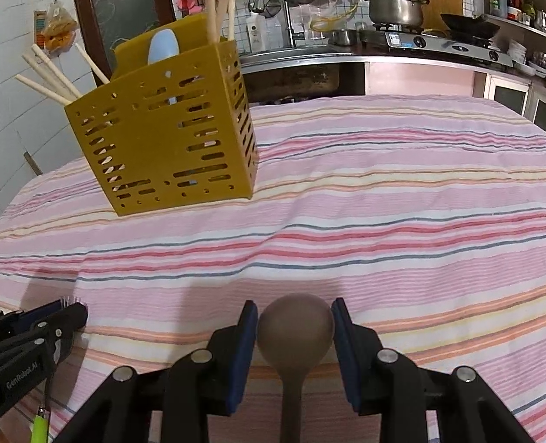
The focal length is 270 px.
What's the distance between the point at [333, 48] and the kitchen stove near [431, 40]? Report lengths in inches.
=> ~17 in
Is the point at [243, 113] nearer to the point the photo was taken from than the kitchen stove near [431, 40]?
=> yes
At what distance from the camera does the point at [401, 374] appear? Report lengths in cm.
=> ~6 cm
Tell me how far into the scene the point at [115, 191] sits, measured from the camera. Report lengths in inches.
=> ~9 in
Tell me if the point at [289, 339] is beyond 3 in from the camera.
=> yes
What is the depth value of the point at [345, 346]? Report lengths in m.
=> ~0.09 m
